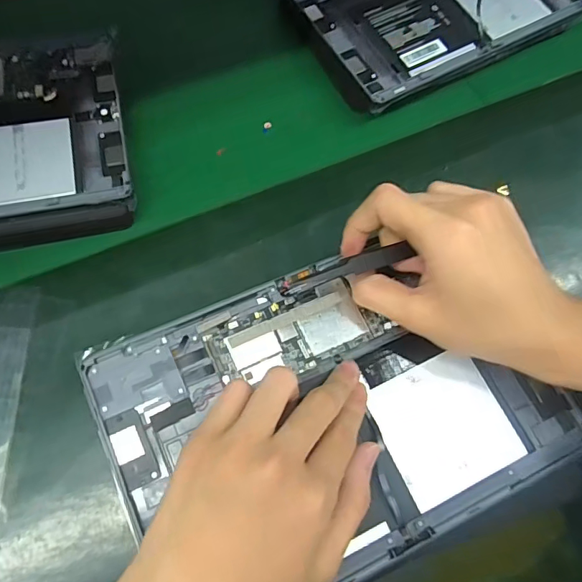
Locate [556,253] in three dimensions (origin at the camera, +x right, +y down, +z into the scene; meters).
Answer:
(0.213, -0.030, 0.391)

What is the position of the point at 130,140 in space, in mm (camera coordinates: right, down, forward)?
(-130, -121, 369)

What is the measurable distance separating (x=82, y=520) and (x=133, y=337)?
0.123 m

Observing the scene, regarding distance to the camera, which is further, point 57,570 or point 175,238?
point 175,238

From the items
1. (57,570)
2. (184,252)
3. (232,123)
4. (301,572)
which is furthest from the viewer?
(232,123)

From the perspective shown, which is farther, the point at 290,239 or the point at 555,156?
the point at 555,156

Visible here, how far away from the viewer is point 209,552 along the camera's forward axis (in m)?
0.190

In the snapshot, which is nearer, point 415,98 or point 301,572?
point 301,572

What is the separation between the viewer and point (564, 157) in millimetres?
417

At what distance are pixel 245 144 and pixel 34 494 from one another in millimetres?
305

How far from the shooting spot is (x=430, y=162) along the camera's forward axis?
412mm

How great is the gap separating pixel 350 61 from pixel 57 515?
0.412m

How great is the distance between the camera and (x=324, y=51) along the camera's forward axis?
423 millimetres

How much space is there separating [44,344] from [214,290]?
12.3cm

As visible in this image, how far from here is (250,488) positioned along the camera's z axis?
0.190 metres

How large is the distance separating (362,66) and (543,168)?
17.6cm

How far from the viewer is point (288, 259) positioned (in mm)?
350

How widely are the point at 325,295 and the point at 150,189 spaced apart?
171 millimetres

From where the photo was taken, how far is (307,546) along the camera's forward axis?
19.1cm

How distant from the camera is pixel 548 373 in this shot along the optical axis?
0.263 m

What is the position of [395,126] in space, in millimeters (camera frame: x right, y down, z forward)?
(89, -143, 413)

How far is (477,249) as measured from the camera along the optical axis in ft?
0.778

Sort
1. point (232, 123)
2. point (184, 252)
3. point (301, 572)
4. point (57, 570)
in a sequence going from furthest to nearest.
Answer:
point (232, 123) > point (184, 252) > point (57, 570) > point (301, 572)
